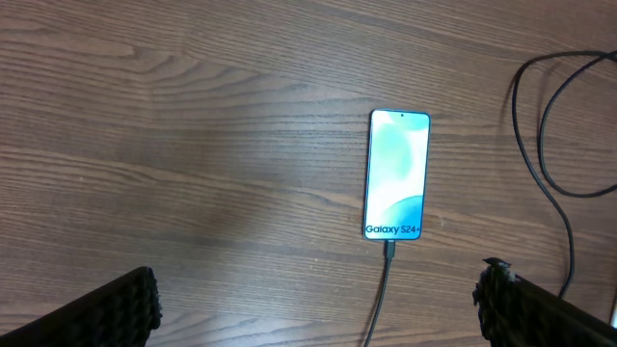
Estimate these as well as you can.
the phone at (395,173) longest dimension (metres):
0.155
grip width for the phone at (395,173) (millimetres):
74
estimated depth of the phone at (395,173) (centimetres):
37.8
